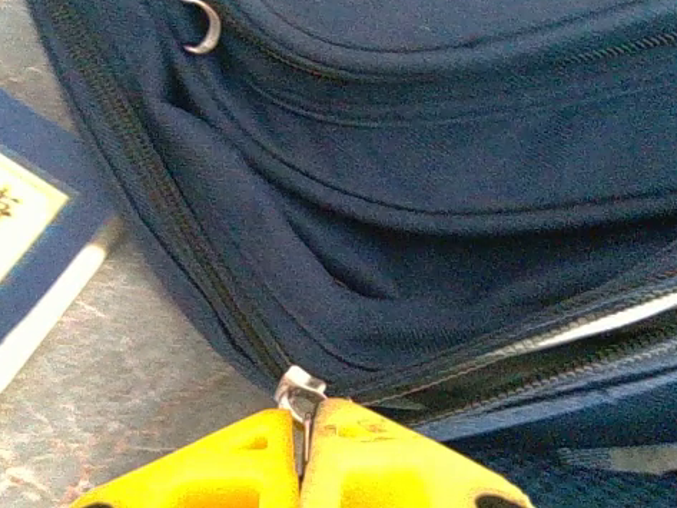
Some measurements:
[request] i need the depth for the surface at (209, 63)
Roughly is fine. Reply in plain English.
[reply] Relative to the camera, the surface at (209, 63) sits at a depth of 13 cm.
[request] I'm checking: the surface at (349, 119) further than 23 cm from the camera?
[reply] no
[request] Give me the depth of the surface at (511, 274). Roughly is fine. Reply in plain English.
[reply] The surface at (511, 274) has a depth from the camera of 14 cm.
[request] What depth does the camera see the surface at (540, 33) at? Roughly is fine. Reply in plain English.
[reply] The picture puts the surface at (540, 33) at a depth of 13 cm.
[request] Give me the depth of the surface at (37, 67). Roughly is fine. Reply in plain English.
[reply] The surface at (37, 67) appears at a camera distance of 16 cm.
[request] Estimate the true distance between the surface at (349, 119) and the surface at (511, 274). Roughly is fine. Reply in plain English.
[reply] The surface at (511, 274) lies at a distance from the surface at (349, 119) of about 6 cm.
